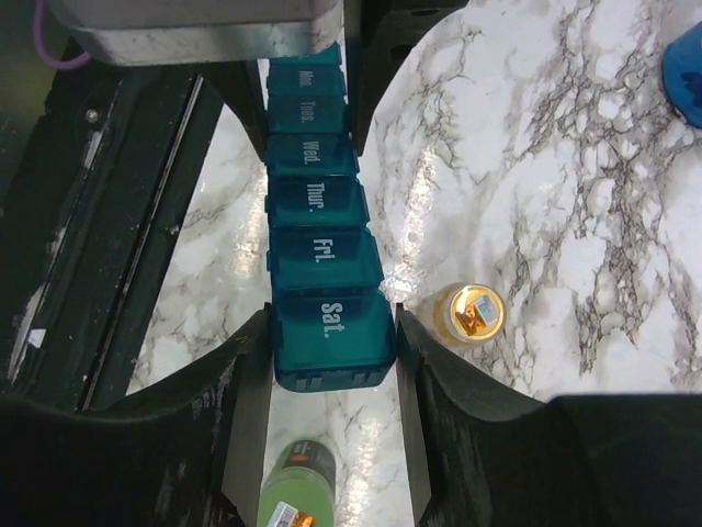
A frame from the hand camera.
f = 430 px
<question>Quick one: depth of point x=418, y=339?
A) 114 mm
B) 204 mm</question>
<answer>A)</answer>
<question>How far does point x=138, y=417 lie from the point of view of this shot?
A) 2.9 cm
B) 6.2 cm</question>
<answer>B)</answer>
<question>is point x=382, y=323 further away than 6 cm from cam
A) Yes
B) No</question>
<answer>A)</answer>
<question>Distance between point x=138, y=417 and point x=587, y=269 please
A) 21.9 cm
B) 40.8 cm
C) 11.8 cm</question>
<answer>B)</answer>
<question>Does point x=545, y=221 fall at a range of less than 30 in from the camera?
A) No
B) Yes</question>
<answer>B)</answer>
